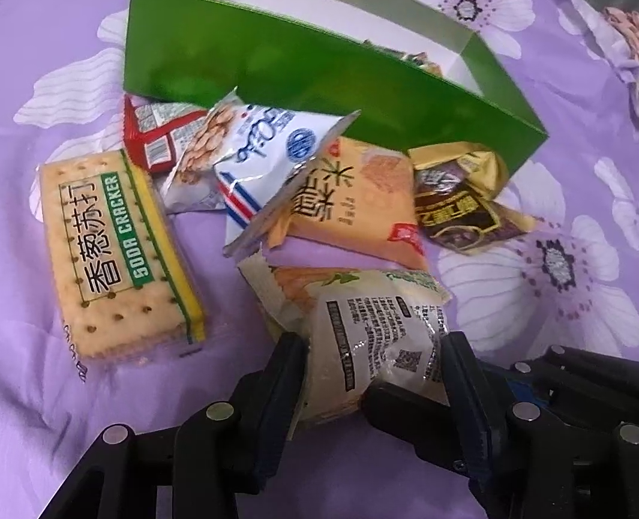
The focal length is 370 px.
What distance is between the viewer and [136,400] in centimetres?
11.7

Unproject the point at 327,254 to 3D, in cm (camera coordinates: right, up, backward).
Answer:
(0.4, 0.3, -18.0)

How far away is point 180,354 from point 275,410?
0.063 meters

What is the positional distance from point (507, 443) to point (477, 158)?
0.163 metres

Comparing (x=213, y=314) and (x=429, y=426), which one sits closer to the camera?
(x=429, y=426)

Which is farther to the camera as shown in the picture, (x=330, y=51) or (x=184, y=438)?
(x=330, y=51)

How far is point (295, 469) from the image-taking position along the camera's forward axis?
0.398 ft

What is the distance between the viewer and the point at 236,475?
2.66 inches

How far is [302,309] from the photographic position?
11.7 centimetres

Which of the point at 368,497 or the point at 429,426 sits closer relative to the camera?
the point at 429,426

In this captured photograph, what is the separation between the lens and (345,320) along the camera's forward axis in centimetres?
11.2

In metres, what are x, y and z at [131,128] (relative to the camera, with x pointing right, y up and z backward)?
(-0.105, 0.069, -0.174)

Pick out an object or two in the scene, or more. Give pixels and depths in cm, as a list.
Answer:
- white-blue bag (258, 159): 13.4 cm
- gold-brown wrapper (462, 195): 18.5 cm
- pale cream-and-green snack packet (372, 333): 11.2 cm
- green open box (318, 75): 18.2 cm
- soda cracker pack (120, 255): 13.0 cm
- red packet (153, 135): 17.6 cm

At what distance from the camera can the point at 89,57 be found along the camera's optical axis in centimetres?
20.0

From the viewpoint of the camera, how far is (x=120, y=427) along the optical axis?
0.243ft

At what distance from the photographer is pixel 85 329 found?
0.110 meters

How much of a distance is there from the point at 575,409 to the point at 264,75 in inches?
8.46

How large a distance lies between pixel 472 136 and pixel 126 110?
0.207 meters
